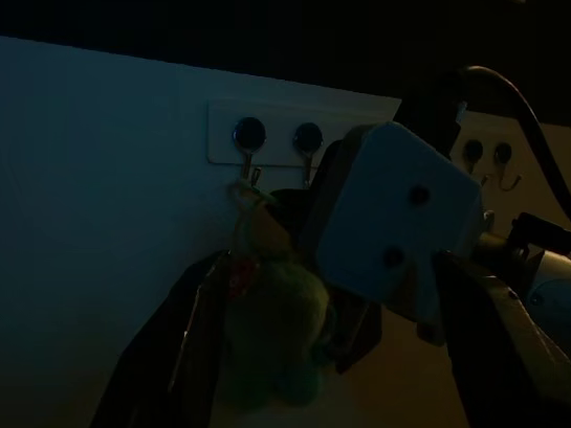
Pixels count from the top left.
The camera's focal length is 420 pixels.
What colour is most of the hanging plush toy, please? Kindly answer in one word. Green
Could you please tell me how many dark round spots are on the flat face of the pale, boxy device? Two dark spots.
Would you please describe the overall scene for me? This is a very dimly lit view of a pale surface with a row of metal hooks mounted on it. A soft plush toy hangs from one of the hooks, next to a boxy device with a cable curving above it. Dark gripper fingers reach in from the lower part of the picture.
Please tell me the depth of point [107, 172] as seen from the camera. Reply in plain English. 0.218m or so.
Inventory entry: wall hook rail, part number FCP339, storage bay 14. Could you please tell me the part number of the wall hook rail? The part number of the wall hook rail is FCP339.
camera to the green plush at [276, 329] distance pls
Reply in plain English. 0.235m or so.
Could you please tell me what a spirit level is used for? A spirit level is used to check whether a surface is perfectly horizontal or vertical.
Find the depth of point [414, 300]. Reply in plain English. Somewhere near 0.132m.
